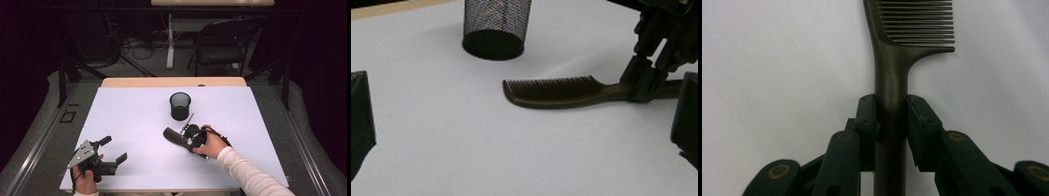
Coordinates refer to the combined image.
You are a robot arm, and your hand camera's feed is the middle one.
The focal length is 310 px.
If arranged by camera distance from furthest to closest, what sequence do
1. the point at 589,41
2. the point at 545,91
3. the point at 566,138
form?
1. the point at 589,41
2. the point at 545,91
3. the point at 566,138

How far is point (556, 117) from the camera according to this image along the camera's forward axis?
12.01 inches

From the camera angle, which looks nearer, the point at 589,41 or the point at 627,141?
the point at 627,141

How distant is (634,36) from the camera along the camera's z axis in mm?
522

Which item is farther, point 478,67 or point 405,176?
point 478,67

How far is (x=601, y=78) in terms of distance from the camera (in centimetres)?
38.2

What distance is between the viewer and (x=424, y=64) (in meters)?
0.348

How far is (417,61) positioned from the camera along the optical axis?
0.352 m

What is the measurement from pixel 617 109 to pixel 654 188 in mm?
100

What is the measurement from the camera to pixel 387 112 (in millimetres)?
271

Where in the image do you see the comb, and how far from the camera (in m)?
(557, 91), 0.328 m

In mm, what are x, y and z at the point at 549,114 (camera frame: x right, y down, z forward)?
(24, 16, 306)

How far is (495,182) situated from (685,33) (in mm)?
214

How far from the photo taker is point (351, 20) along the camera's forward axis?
41.9 cm

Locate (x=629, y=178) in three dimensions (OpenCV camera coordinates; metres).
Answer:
(0.082, 0.063, 0.253)

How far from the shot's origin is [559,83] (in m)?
0.343

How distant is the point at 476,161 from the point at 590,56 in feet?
0.828

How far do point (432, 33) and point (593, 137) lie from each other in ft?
0.867
